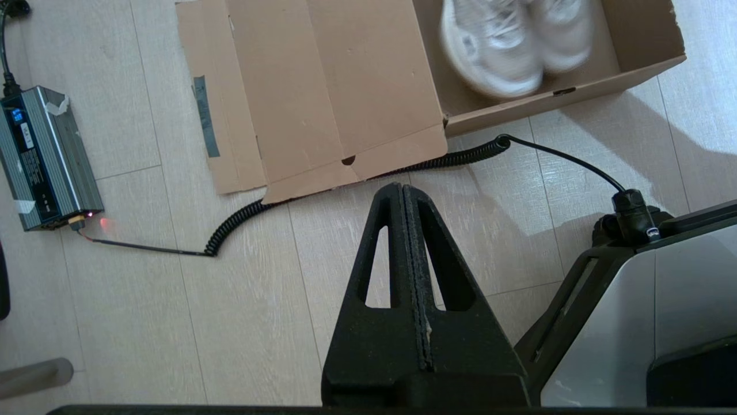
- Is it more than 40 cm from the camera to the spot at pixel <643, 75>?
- Yes
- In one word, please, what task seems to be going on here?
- Packing
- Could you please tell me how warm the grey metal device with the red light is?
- Can't tell from a photo
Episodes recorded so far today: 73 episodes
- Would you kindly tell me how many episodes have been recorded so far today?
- So far today, 73 episodes have been recorded.
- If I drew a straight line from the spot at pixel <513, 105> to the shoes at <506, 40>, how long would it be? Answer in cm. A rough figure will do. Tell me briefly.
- Roughly 10 cm.
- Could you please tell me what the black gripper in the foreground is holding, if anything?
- Nothing, it looks empty
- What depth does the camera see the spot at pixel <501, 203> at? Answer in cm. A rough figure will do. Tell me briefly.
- 62 cm or so.
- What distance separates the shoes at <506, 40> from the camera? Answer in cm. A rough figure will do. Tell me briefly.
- Roughly 52 cm from the viewpoint.
